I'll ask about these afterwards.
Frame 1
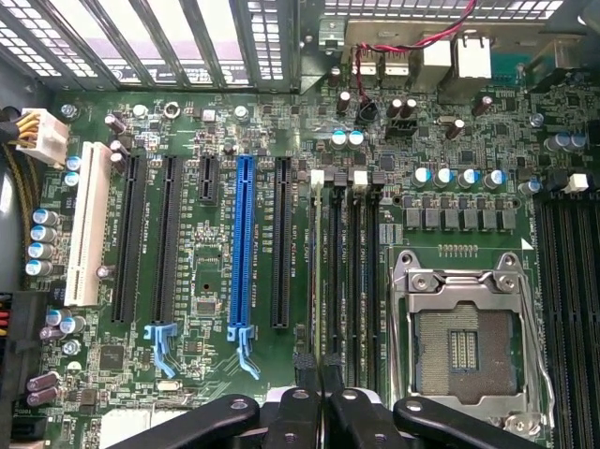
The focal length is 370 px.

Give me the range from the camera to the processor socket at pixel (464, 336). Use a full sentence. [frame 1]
The distance between the lens and the processor socket at pixel (464, 336) is 193 mm.
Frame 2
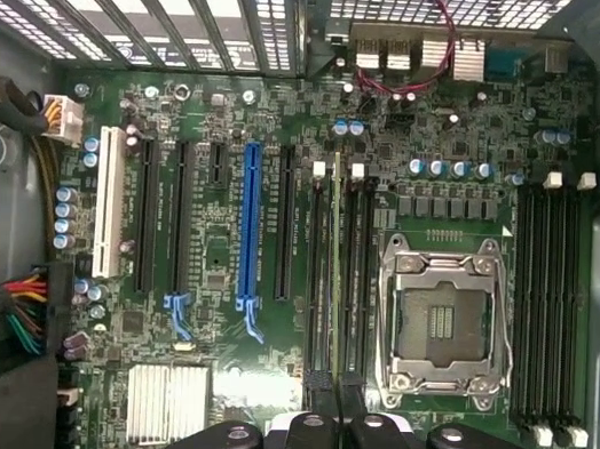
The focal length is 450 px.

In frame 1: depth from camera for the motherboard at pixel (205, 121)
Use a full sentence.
The estimated depth of the motherboard at pixel (205, 121) from the camera is 215 mm.
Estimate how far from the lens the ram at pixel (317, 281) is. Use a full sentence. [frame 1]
Measured from the camera, the ram at pixel (317, 281) is 199 mm away.
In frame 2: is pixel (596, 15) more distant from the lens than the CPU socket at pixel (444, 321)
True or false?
false
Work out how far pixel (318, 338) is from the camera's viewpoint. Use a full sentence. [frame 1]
The distance between the lens and pixel (318, 338) is 191 mm.
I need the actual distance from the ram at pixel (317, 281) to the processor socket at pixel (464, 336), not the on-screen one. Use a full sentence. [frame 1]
Between the ram at pixel (317, 281) and the processor socket at pixel (464, 336), the distance is 83 mm.
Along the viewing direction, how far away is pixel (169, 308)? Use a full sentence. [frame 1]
The distance from the camera to pixel (169, 308) is 195 mm.
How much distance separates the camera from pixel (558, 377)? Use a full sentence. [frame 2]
Pixel (558, 377) has a depth from the camera of 266 mm.
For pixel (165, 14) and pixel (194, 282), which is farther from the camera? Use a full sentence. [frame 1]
Between pixel (165, 14) and pixel (194, 282), the one lying at greater depth is pixel (194, 282).
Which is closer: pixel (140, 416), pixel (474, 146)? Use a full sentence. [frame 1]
Comparing how far pixel (140, 416) and pixel (474, 146) are from the camera, the nearer is pixel (140, 416).
